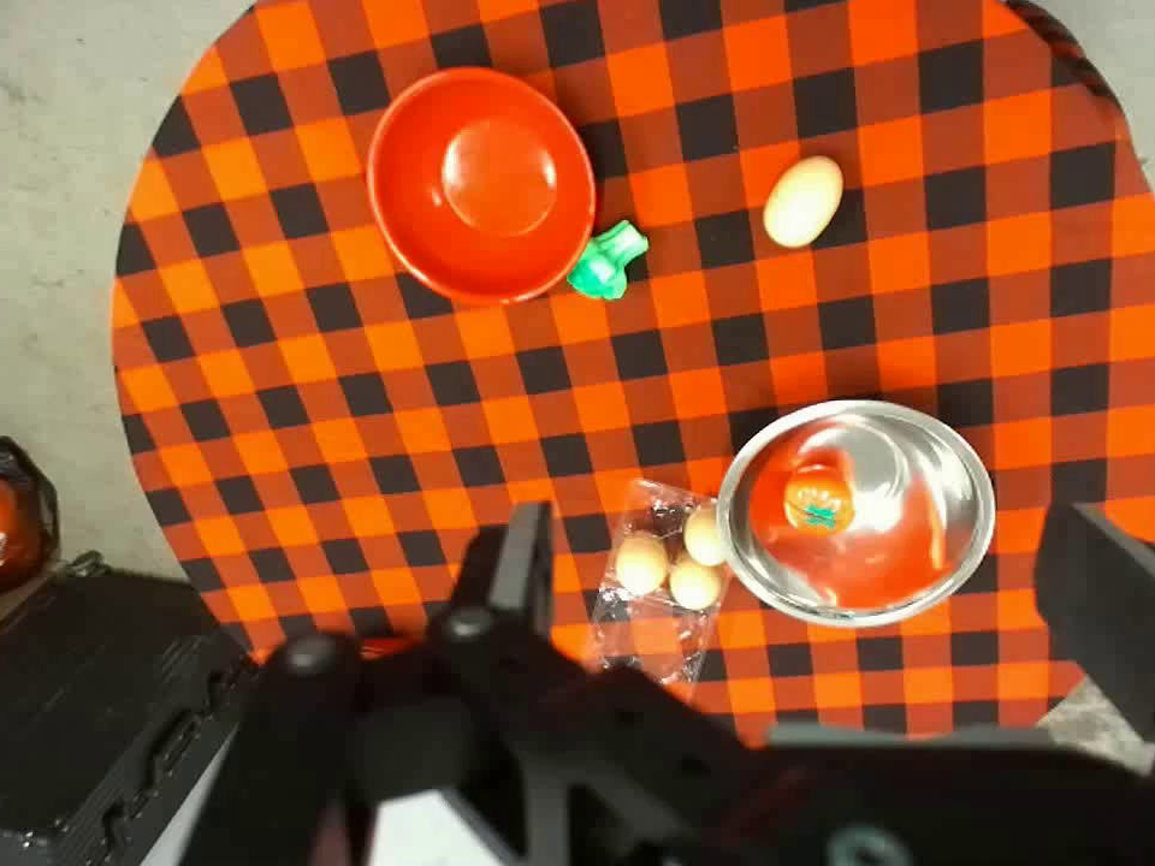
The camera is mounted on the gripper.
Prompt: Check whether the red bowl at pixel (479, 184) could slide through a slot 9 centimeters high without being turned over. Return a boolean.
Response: True

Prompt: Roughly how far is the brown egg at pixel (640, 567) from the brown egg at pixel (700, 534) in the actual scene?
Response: 6.0 centimeters

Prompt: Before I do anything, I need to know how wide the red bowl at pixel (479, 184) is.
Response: 15.9 centimeters

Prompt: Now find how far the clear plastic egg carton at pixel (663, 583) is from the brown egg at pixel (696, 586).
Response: 5.0 centimeters

